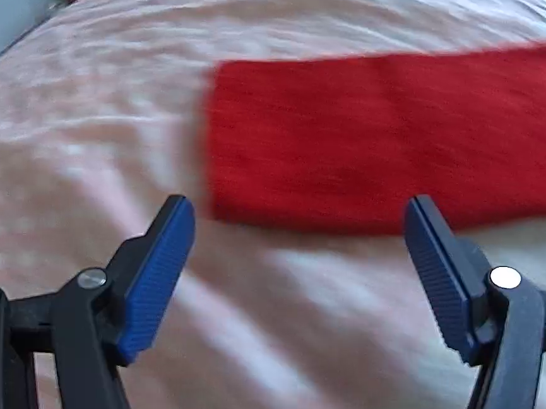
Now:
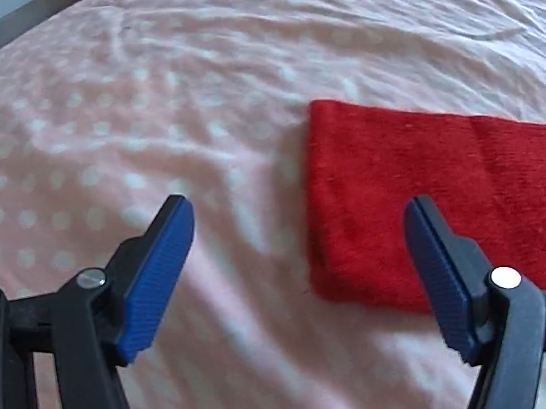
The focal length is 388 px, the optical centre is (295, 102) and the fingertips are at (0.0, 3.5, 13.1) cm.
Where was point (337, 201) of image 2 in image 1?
[231, 140]
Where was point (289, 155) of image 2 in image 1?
[197, 111]
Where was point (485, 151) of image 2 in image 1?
[384, 83]
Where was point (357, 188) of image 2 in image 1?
[250, 127]
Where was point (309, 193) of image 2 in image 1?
[210, 138]
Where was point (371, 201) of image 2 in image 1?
[264, 137]
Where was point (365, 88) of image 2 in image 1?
[270, 47]
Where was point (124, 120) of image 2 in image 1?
[67, 108]
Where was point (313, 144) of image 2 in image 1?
[214, 98]
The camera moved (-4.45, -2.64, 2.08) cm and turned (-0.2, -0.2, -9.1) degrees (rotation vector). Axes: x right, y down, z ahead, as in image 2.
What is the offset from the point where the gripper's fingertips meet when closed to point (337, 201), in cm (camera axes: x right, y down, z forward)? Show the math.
Same point in image 1: (231, 140)
Lens distortion: small
Without the rotation = (231, 140) rotated by (0.2, 0.2, 9.1) degrees = (227, 128)
Shift in x = 227 - 337 = -110 px
Pixels from centre = 227 - 295 = -68 px
Depth = (focal length * move right - pixels from centre * move ahead) / shift = (388 * (-4.45) - (-68) * 2.08) / (-110) = (-1726.6 - (-141.44)) / (-110) = -1585.16 / (-110) = 14.4 cm
Right of the camera = (x - centre x) * depth / focal length = (337 - 295) * 14.4 / 388 = 1.6 cm
Down from the camera = (y - centre y) * depth / focal length = (201 - 102) * 14.4 / 388 = 3.7 cm
Offset = (right, down, depth) - fingertips = (1.6, 3.7, 14.4) - (0.0, 3.5, 13.1) = (1.6, 0.2, 1.3) cm
Between the fingers? maybe
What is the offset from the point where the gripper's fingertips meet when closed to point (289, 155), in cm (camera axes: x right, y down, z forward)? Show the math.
Same point in image 1: (197, 111)
Lens distortion: small
Without the rotation = (197, 111) rotated by (0.2, 0.2, 9.1) degrees = (198, 94)
Shift in x = 198 - 289 = -91 px
Pixels from centre = 198 - 295 = -97 px
Depth = (focal length * move right - pixels from centre * move ahead) / shift = (388 * (-4.45) - (-97) * 2.08) / (-91) = (-1726.6 - (-201.76)) / (-91) = -1524.84 / (-91) = 16.8 cm
Right of the camera = (x - centre x) * depth / focal length = (289 - 295) * 16.8 / 388 = -0.3 cm
Down from the camera = (y - centre y) * depth / focal length = (155 - 102) * 16.8 / 388 = 2.3 cm
Offset = (right, down, depth) - fingertips = (-0.3, 2.3, 16.8) - (0.0, 3.5, 13.1) = (-0.3, -1.2, 3.7) cm
Between the fingers? no
